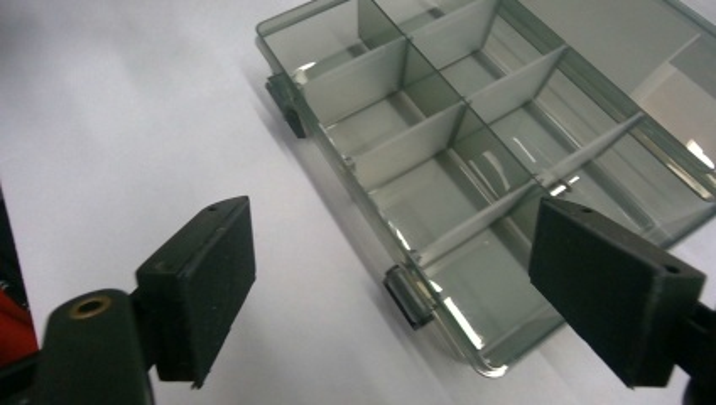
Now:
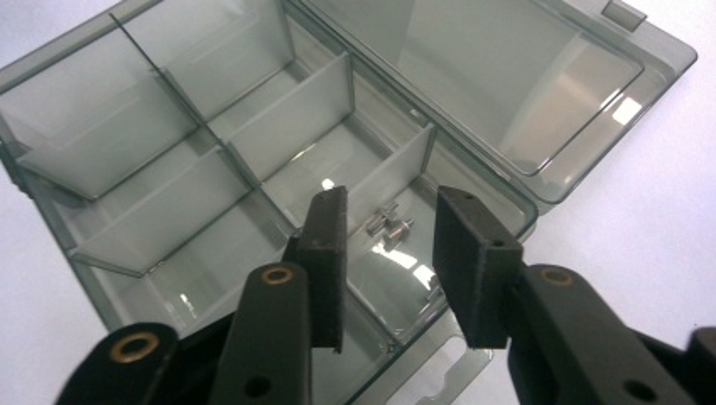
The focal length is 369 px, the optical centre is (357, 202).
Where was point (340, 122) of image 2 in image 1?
[521, 106]
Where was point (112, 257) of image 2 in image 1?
[359, 176]
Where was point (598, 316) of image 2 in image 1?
on the gripper
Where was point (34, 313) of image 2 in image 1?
[263, 215]
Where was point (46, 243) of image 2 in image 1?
[269, 163]
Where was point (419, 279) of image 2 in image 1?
hidden
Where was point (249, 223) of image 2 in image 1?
[443, 175]
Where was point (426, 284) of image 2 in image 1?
hidden
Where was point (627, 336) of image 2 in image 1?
on the gripper
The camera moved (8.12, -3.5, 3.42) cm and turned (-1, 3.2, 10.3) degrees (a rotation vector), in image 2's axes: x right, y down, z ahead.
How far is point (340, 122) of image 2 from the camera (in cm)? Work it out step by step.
Match in image 1: (521, 106)
Lens distortion: small
Corrected for the turn = (521, 106) rotated by (1, -3.2, -10.3) degrees = (478, 76)
Parallax in x = 478 − 340 = 138 px
Pixels from centre = 478 − 357 = 121 px
Depth = (focal length × move right − pixels from centre × move ahead) ÷ parallax = (369 × 8.12 − 121 × 3.42) ÷ 138 = (2996.28 − 413.82) ÷ 138 = 2582.46 ÷ 138 = 18.7 cm
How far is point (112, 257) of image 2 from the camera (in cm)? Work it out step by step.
Match in image 1: (359, 176)
Lens distortion: small
Corrected for the turn = (359, 176) rotated by (1, -3.2, -10.3) degrees = (333, 171)
Parallax in x = 333 − 112 = 221 px
Pixels from centre = 333 − 357 = -24 px
Depth = (focal length × move right − pixels from centre × move ahead) ÷ parallax = (369 × 8.12 − (-24) × 3.42) ÷ 221 = (2996.28 − (-82.08)) ÷ 221 = 3078.36 ÷ 221 = 13.9 cm
